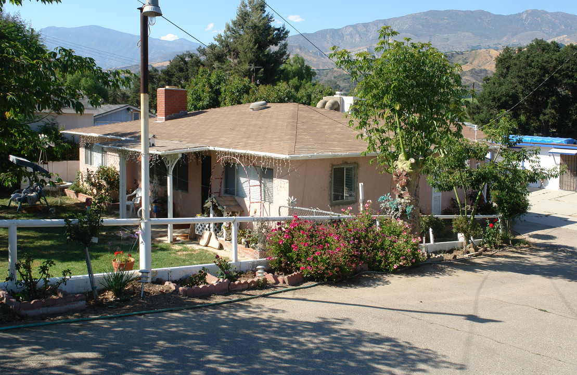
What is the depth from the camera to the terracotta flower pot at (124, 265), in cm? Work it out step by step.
Edge pixels: (112, 264), (134, 262)
True size across the view ≈ 38.4 cm
Size in the image = sqrt((134 - 112)^2 + (264 - 262)^2) = 22 px
Focal length ≈ 460 px
Distance from the camera = focal length * true size / size in the image = 460 * 38.4 / 22 = 802.9 cm
